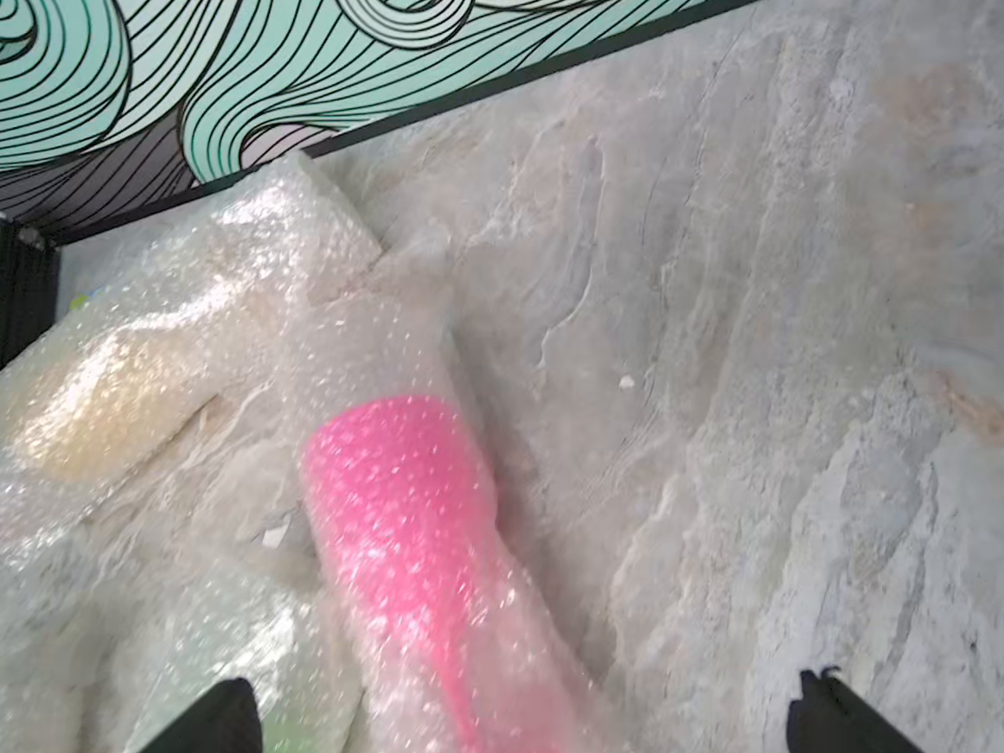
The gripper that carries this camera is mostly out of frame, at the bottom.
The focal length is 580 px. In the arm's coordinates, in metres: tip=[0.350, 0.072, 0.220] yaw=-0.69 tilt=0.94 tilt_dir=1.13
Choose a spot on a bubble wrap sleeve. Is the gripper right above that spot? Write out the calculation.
Bubble wrap sleeve: at (170, 340)
Spot straight below the gripper: (652, 687)
Error right in the picture ≈ -0.300 m
Error up in the picture ≈ 0.195 m
Picture right, in the arm's axes = (cos(yaw), sin(yaw)) = (cos(-0.69), sin(-0.69)) = (0.771, -0.637)
Picture up, in the arm's axes = (-sin(yaw), cos(yaw)) = (0.637, 0.771)
Move = error right · picture right + error up · picture up = -0.300 · (0.771, -0.637) + 0.195 · (0.637, 0.771) = (-0.107, 0.341) m
New position = tip + move = (0.350, 0.072) + (-0.107, 0.341) = (0.243, 0.413) m
Length of the move = √((-0.107)² + 0.341²) = 0.357 m
Lined up (within 0.02 m)? 0.357 ≥ 0.02, so no
